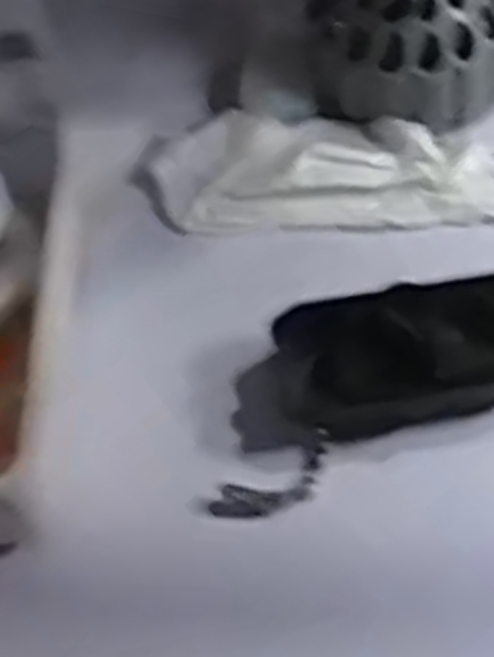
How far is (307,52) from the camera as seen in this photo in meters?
0.541

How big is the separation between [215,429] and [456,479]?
0.100 metres

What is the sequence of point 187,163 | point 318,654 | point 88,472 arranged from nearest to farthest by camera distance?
point 318,654
point 88,472
point 187,163

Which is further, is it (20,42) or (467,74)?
(467,74)

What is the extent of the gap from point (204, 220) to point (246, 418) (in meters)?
0.100

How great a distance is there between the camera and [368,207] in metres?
0.519

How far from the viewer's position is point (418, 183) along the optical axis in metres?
0.517

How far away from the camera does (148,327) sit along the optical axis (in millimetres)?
499

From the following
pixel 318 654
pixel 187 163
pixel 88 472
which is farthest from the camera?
pixel 187 163

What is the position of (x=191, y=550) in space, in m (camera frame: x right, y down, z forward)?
(-0.021, 0.083, 0.453)

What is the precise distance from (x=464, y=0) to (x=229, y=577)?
0.267m

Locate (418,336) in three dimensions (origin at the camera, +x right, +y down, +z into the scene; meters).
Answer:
(0.069, 0.003, 0.463)

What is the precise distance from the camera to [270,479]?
45.9 centimetres

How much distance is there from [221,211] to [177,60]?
0.107m

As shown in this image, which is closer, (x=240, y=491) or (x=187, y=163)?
(x=240, y=491)

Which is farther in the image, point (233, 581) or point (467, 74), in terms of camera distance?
point (467, 74)

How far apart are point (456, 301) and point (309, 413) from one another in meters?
0.074

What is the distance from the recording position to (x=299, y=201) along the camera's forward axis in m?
0.524

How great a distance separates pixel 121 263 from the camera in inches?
20.29

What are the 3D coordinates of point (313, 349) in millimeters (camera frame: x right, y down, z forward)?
(27, 8, 468)

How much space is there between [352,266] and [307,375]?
0.212ft

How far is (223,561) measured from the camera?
448 mm

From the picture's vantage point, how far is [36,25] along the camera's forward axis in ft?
1.473
